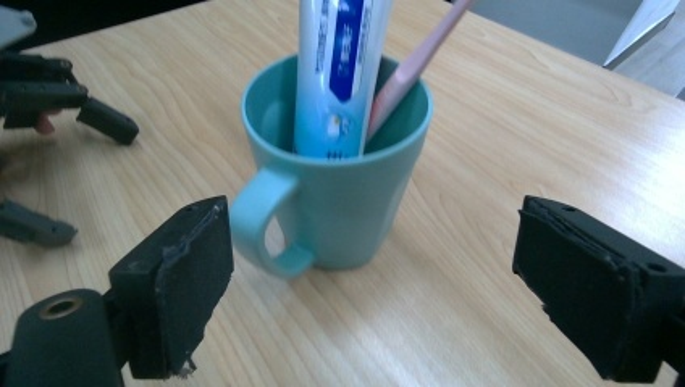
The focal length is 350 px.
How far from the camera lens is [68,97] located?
250 mm

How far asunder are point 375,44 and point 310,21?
0.100ft

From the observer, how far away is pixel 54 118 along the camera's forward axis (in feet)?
1.014

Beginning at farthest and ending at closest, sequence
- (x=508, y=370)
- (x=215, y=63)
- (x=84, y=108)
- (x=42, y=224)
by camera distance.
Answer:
(x=215, y=63) > (x=84, y=108) > (x=42, y=224) > (x=508, y=370)

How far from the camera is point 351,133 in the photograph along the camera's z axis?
166 millimetres

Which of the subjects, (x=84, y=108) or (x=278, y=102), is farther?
(x=84, y=108)

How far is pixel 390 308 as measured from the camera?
0.199 metres

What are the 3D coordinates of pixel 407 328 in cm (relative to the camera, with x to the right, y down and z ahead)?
(3.6, 7.4, 19.2)

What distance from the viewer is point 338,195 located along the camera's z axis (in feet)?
0.493

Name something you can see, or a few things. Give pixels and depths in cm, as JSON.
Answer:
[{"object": "teal mug", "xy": [340, 184], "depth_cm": 14.5}, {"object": "blue-and-white toothpaste tube", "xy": [338, 73], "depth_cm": 15.5}, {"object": "pink toothbrush", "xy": [412, 66], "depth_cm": 16.3}]

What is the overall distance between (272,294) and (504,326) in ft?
0.433

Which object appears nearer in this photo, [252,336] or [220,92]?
[252,336]

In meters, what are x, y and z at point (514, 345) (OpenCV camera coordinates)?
(0.092, 0.082, 0.186)

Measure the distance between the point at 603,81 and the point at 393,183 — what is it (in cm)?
32.5

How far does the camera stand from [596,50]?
52.55 inches

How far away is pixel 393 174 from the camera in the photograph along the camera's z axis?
14.9 centimetres

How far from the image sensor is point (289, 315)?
0.197 metres

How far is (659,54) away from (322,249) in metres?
2.076
